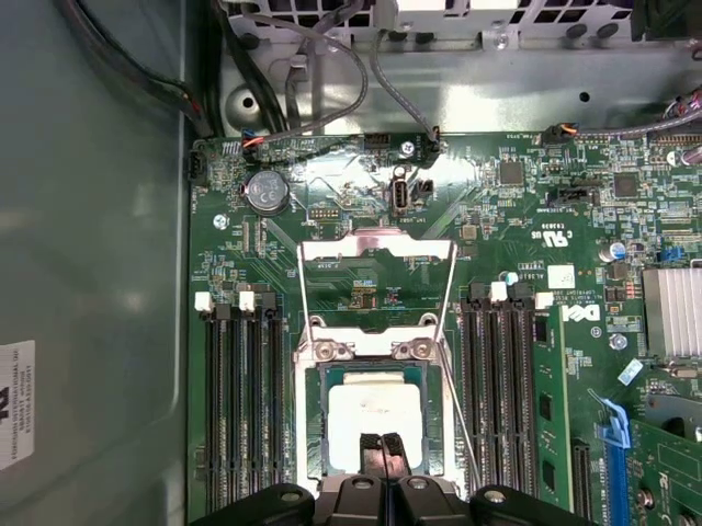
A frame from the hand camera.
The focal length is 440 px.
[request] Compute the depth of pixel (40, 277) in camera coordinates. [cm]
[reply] Depth: 11.7 centimetres.
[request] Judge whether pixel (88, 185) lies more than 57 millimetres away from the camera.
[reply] yes
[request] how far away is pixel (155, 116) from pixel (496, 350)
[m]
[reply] Approximately 0.189 metres.
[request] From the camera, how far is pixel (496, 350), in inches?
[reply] About 8.2 inches from the camera.
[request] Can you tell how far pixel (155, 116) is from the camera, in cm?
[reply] It's roughly 18.9 centimetres from the lens.
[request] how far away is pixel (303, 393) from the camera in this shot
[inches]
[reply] About 8.2 inches.
